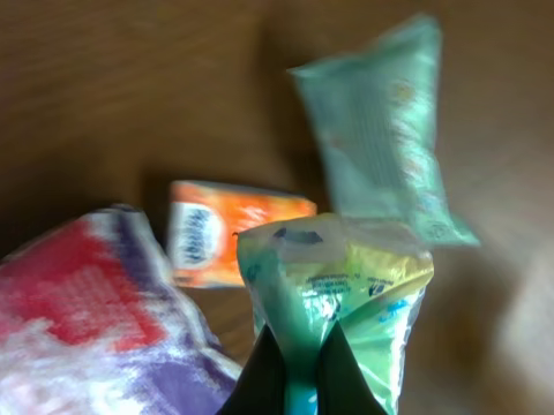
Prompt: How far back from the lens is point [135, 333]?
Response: 16.6 centimeters

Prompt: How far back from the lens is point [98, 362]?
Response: 16.0 centimeters

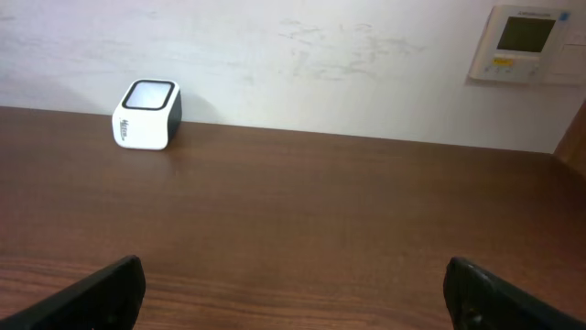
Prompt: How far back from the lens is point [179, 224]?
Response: 35.5 centimeters

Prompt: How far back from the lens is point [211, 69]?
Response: 57.6 centimeters

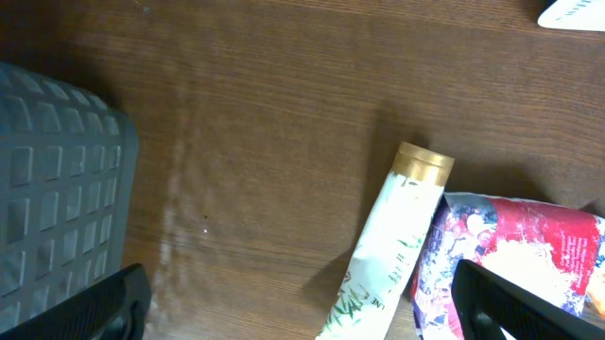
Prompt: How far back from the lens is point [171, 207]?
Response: 33.3 centimeters

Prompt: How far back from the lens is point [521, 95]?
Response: 28.2 centimeters

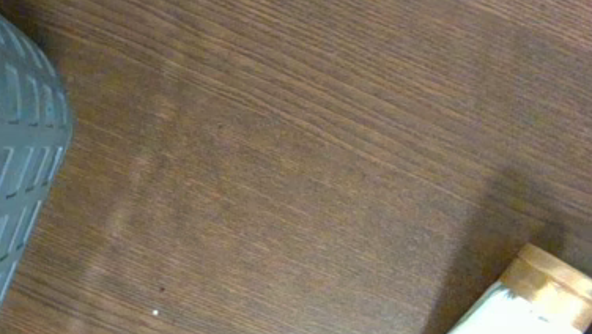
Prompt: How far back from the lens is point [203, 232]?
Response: 30.8 centimeters

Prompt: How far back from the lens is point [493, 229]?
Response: 32.0 centimeters

